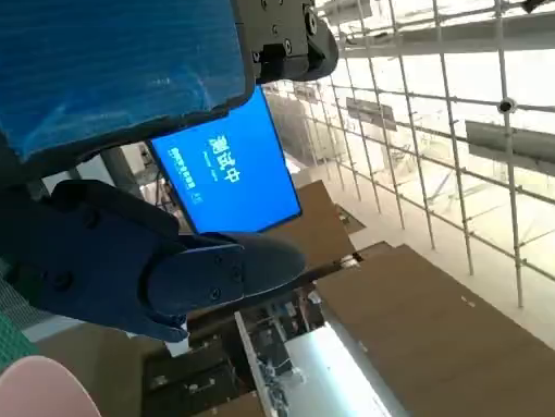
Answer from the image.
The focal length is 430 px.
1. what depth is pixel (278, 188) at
120.2cm.
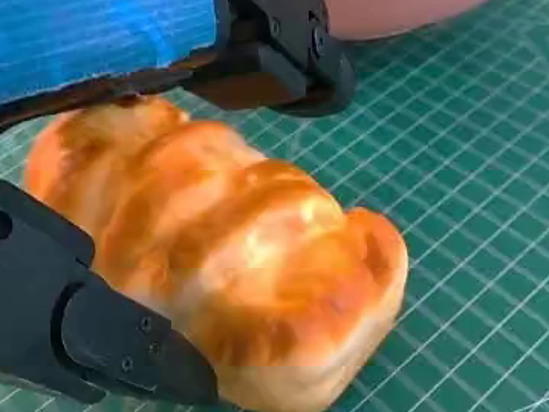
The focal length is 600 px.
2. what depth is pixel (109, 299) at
9.2cm.
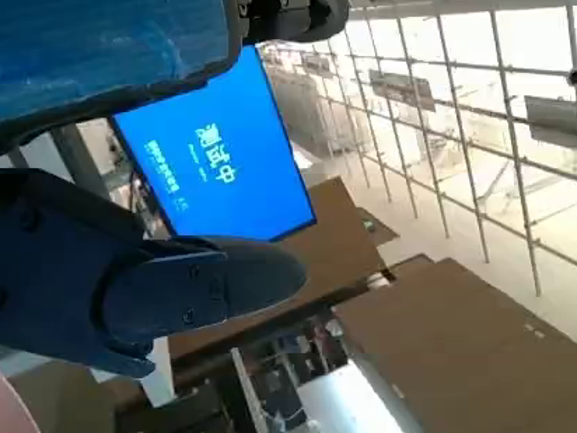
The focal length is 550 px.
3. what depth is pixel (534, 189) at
361.4cm.
